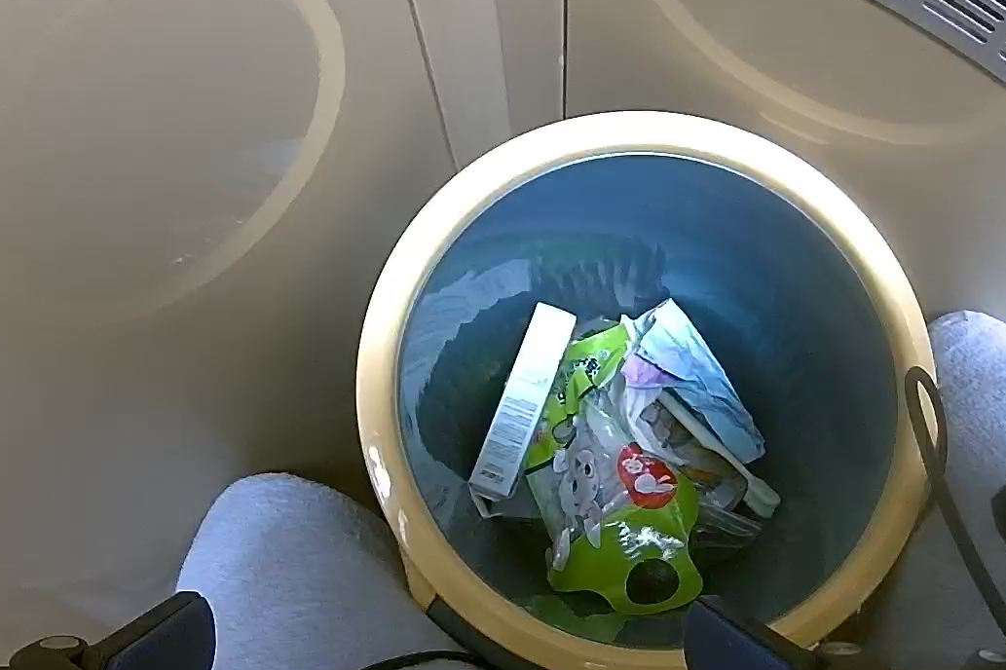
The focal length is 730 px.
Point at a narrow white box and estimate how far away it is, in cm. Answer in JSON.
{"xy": [525, 399], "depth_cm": 49.4}
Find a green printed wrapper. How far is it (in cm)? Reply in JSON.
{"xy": [613, 497], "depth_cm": 47.2}
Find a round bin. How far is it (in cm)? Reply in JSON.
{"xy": [379, 399], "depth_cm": 33.6}
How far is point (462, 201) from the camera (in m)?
0.35
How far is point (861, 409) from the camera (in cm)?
37.3
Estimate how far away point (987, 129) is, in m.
0.25
